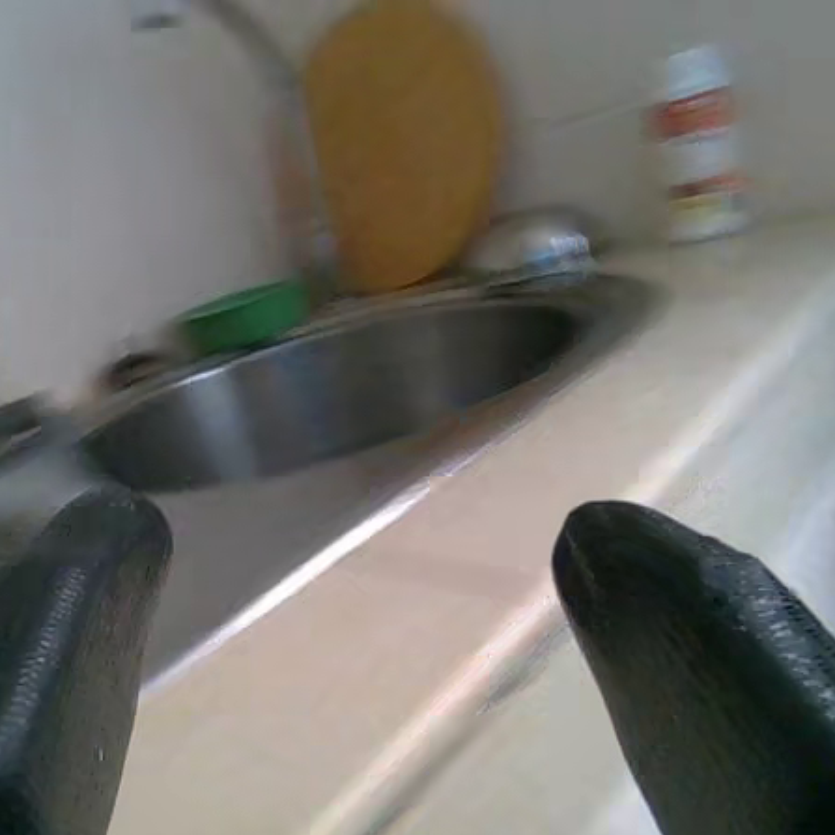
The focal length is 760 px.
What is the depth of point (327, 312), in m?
0.80
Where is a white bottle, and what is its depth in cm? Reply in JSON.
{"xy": [693, 111], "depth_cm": 53.1}
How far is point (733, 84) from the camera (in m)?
0.57
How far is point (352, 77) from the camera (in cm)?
79.9
